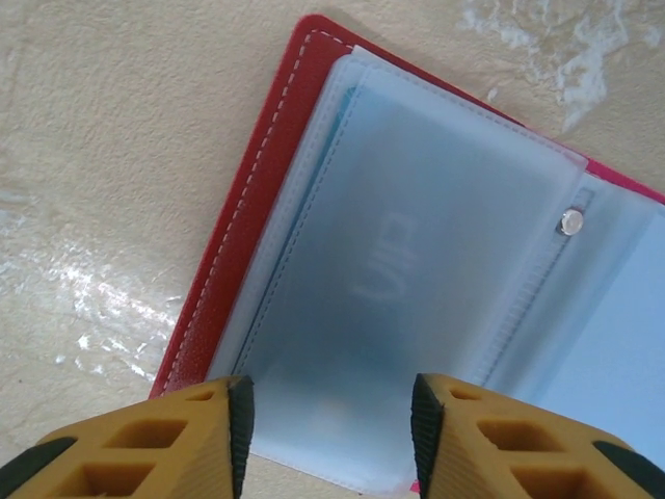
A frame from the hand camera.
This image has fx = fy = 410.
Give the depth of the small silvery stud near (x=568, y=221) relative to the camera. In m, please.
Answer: 0.103 m.
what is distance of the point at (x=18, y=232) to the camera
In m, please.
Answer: 0.099 m.
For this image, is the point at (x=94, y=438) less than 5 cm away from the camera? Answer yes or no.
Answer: No.
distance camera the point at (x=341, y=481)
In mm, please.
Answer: 113 mm.
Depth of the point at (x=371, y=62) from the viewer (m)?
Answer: 0.091 m.
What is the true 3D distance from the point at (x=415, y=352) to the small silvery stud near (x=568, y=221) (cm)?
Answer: 5.1 cm.
